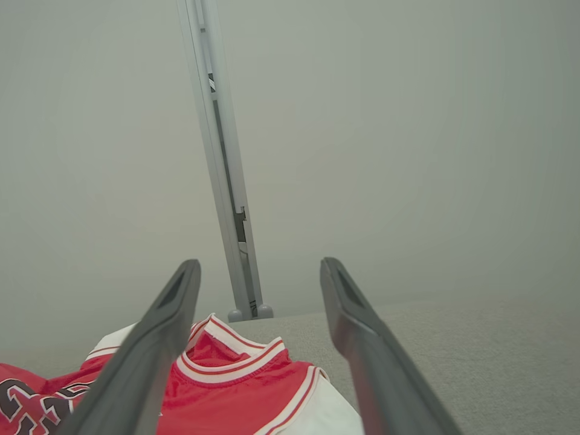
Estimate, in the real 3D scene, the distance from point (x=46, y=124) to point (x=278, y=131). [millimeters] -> Approx. 508 millimeters
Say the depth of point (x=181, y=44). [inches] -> Approx. 22.6 inches
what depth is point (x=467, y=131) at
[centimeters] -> Approx. 63.0 centimeters
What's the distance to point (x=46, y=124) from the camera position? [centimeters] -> Approx. 58.2 centimeters
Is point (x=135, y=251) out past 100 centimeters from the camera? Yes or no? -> No
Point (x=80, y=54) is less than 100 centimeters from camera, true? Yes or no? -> Yes
